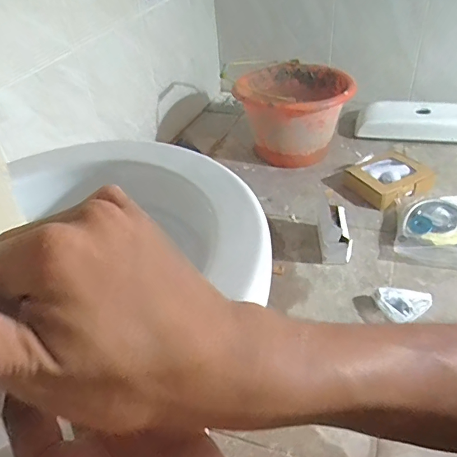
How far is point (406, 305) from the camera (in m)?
0.713
